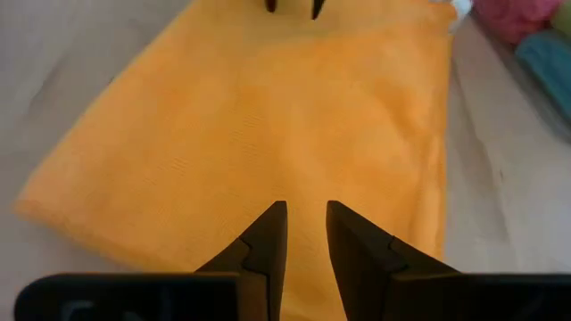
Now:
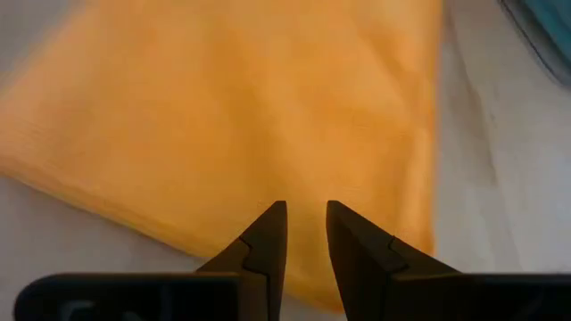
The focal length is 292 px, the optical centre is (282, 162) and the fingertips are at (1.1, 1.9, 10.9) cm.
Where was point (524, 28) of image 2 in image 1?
[527, 90]
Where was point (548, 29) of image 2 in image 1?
[549, 88]
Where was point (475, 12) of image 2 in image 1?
[483, 75]
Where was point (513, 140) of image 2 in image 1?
[521, 196]
